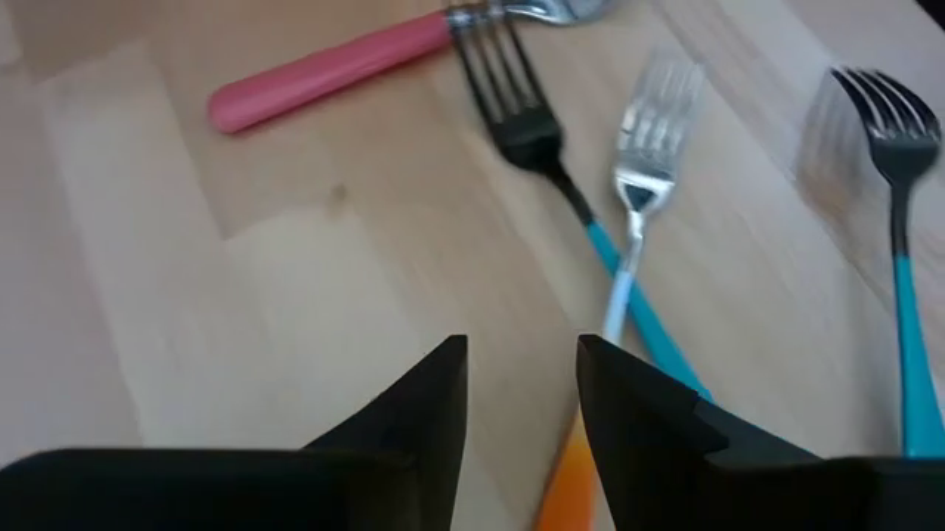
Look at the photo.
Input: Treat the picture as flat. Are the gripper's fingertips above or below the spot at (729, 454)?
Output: above
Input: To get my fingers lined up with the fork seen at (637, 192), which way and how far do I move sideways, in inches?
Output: 1.8 to the right
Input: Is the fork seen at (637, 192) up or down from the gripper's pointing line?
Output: up
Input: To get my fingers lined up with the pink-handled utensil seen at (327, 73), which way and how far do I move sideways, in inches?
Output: 2.6 to the left
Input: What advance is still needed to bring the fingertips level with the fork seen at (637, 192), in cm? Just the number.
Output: 7.1
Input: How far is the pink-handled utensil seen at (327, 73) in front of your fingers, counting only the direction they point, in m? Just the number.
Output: 0.097
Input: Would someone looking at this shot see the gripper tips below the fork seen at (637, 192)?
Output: yes
